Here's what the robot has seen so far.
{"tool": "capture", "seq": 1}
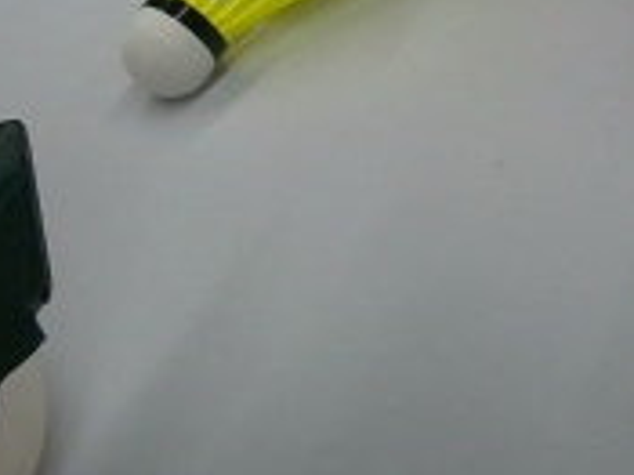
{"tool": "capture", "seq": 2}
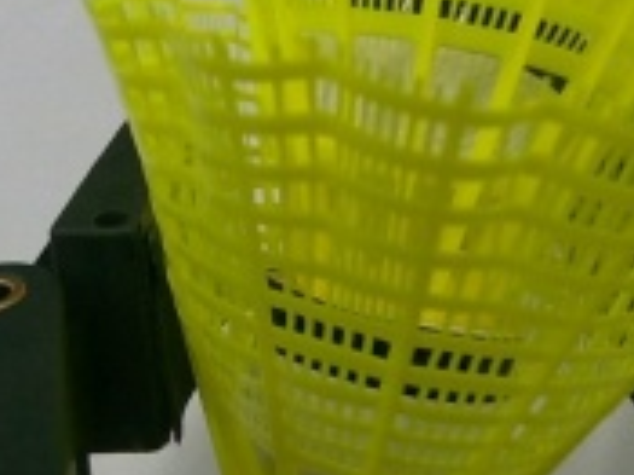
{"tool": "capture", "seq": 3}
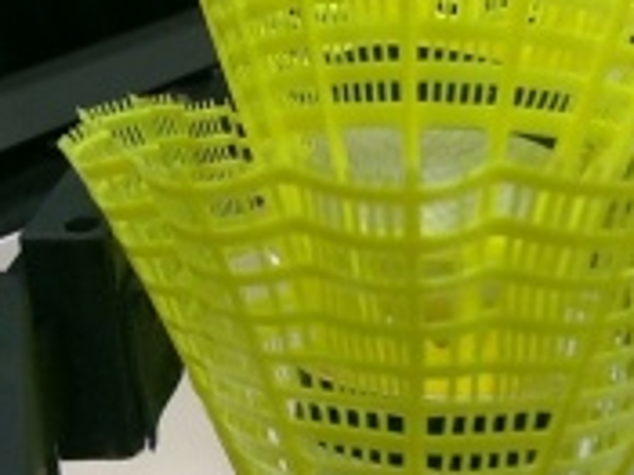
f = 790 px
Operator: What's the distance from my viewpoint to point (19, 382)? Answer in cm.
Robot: 6.6 cm.
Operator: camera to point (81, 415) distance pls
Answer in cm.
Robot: 8.8 cm.
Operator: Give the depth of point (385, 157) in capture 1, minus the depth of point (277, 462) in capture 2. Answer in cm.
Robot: 12.4 cm.
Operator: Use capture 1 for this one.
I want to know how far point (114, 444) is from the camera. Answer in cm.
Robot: 16.2 cm.
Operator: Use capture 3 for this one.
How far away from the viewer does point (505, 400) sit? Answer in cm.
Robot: 6.5 cm.
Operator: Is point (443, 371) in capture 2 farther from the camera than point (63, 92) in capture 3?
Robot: No.
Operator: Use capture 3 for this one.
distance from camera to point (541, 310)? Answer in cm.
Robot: 6.0 cm.
